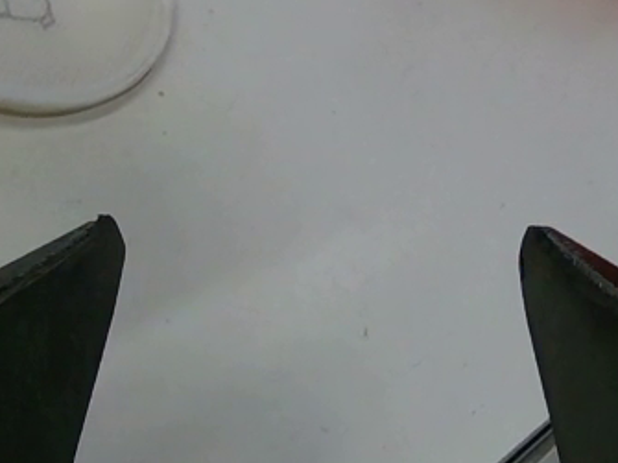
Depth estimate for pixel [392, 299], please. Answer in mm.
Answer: Looks like 442 millimeters.
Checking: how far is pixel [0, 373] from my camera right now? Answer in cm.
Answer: I'd say 10.4 centimeters.
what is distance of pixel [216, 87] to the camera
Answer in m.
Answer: Pixel [216, 87] sits about 0.415 meters away.
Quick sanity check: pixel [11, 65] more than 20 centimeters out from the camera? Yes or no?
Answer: yes
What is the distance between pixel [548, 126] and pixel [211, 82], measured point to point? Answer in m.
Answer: It's about 0.273 meters.
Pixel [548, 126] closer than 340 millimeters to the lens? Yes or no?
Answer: no
